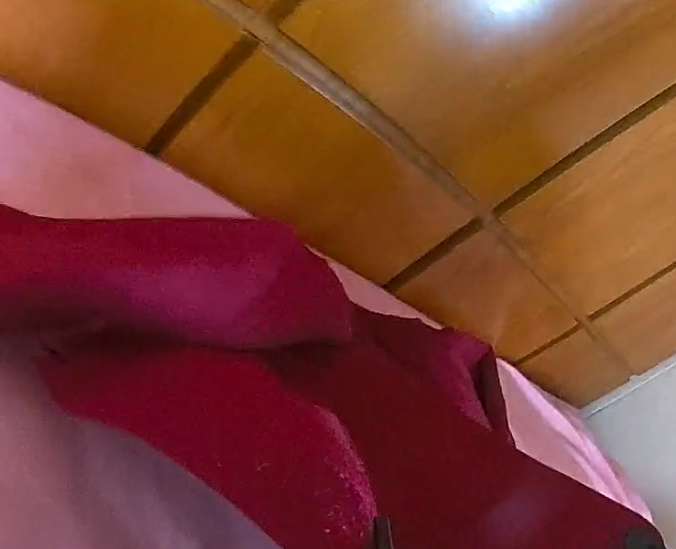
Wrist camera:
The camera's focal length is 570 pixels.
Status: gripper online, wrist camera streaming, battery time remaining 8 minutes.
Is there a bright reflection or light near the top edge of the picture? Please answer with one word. Yes
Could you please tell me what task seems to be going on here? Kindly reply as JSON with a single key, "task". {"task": "handling or arranging fabric"}
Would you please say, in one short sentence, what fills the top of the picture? It is a glossy brown wood-look surface divided into panels.
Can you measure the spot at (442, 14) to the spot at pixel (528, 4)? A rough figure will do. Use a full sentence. Taking depth into account, the spot at (442, 14) and the spot at pixel (528, 4) are 88 mm apart.
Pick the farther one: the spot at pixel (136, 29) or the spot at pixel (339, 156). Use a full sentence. Between the spot at pixel (136, 29) and the spot at pixel (339, 156), the object deeper in the scene is the spot at pixel (339, 156).
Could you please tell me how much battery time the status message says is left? 8 minutes
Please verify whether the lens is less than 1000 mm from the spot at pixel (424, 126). yep
